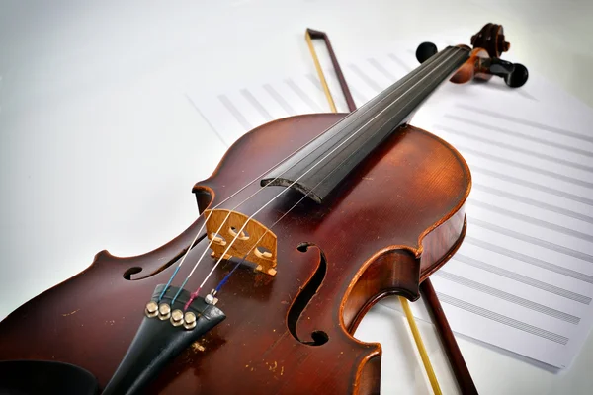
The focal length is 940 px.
Question: real length of the violin bridge at (241, 239) (meters)? Just the number.
Answer: 0.044

Question: What distance separates the tuning peg at (508, 72) from the camera (meters)? Just the number.
Answer: 0.790

